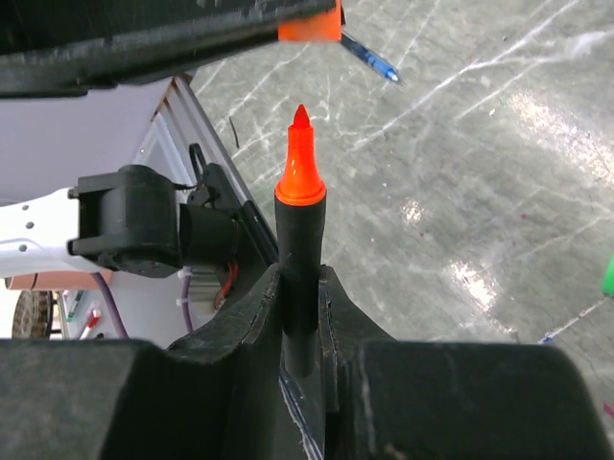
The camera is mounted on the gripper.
what is distance between the black orange-tipped marker located at column 299, row 205 and the blue pen located at column 369, row 57
In millimeters, please. Leave out the unit.
247

What is the distance between point column 200, row 380 and point column 261, row 367, measured point to point in millimeters? Leave out the unit.
40

How far are point column 353, row 264 and the cap located at column 309, row 23 from each other in millimeters? Leave out the unit.
231

More than 60mm between the camera and the cap located at column 309, row 23?
yep

